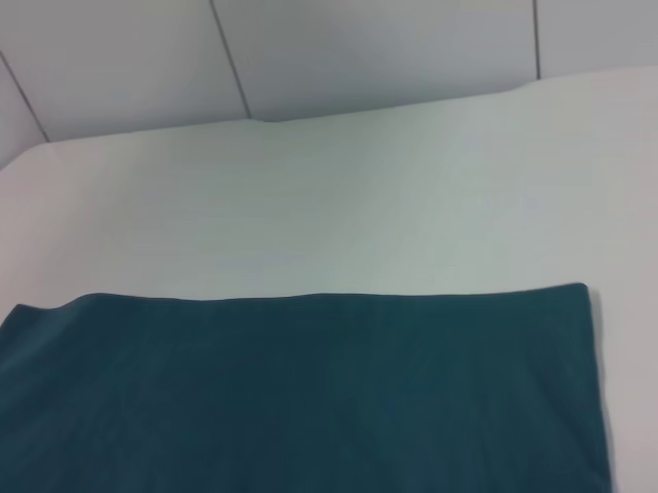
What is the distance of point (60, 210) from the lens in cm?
79.5

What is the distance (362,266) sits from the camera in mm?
543

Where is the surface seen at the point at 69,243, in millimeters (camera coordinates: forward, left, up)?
(711, 301, 6)

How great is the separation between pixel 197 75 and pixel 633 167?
1.888 feet

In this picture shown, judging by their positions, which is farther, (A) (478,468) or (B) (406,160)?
(B) (406,160)

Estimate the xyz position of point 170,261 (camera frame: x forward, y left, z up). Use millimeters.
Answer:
(627, 166, -12)

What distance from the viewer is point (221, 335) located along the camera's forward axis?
1.671ft

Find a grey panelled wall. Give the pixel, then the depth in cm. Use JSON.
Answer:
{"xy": [360, 50], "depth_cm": 78.6}

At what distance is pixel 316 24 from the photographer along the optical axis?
0.779 meters

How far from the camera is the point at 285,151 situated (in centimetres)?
78.4

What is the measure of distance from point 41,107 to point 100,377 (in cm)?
63.9

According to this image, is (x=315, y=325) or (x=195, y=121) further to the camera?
(x=195, y=121)

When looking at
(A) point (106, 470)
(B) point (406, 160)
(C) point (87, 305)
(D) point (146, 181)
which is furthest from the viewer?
(D) point (146, 181)

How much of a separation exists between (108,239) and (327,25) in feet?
1.213

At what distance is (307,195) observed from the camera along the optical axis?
2.212 feet

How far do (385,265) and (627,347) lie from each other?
20.3 cm

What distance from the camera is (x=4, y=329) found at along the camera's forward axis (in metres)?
0.582

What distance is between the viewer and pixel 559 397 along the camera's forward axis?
38.5cm
